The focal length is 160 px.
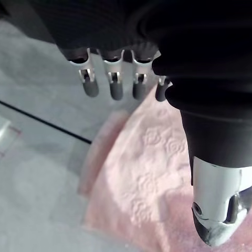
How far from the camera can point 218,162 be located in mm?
65

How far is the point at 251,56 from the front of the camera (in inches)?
1.56

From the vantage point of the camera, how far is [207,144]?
0.064 meters

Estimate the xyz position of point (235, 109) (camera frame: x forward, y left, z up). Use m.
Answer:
(0.047, -0.033, 0.005)

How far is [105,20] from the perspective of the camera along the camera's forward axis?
0.064 metres

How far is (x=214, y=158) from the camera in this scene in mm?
65

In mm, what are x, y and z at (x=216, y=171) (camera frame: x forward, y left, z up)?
(68, -40, -20)

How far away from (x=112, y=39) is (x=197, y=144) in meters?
0.060

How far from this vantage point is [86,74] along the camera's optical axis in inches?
5.65

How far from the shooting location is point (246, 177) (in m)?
0.065

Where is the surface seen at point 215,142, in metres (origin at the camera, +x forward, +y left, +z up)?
(0.060, -0.035, -0.006)

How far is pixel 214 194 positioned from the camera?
7.4 cm

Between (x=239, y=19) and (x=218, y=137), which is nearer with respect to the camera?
(x=239, y=19)

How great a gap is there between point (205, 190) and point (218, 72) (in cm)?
5.8

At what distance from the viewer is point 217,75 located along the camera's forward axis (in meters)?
0.047

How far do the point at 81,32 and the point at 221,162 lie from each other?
0.084 metres

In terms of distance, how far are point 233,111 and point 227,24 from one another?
24 millimetres
